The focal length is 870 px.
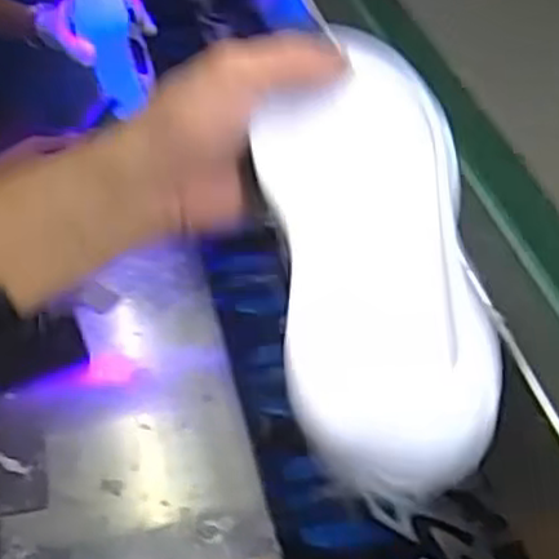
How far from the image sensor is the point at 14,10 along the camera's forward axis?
977mm

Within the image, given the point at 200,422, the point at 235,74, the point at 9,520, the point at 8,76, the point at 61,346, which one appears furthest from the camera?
the point at 8,76

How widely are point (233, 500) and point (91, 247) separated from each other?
0.40 meters

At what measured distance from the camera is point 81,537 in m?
0.72

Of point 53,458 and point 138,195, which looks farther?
point 53,458

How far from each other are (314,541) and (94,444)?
21.1 cm

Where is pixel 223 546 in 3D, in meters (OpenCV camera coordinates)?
(-0.047, 0.216, 0.735)

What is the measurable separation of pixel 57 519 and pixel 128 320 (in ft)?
0.70

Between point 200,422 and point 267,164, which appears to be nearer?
point 267,164

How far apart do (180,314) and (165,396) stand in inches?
3.97

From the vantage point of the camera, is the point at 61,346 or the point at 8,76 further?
the point at 8,76

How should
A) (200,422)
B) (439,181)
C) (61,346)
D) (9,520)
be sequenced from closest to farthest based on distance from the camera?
(439,181) < (61,346) < (9,520) < (200,422)

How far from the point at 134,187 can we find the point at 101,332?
0.47 m

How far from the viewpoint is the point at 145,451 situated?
2.557 feet

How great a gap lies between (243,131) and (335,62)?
54 millimetres

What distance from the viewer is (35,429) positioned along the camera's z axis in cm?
77.1

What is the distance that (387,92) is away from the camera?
1.267 ft

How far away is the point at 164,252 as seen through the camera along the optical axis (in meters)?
0.93

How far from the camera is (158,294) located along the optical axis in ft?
2.94

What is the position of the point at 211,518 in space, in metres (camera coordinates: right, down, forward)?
(-0.059, 0.198, 0.750)

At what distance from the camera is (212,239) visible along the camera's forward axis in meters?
0.96

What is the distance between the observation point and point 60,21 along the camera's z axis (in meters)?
0.97

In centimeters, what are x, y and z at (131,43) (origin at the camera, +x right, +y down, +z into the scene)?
(-16.6, -26.5, 94.3)
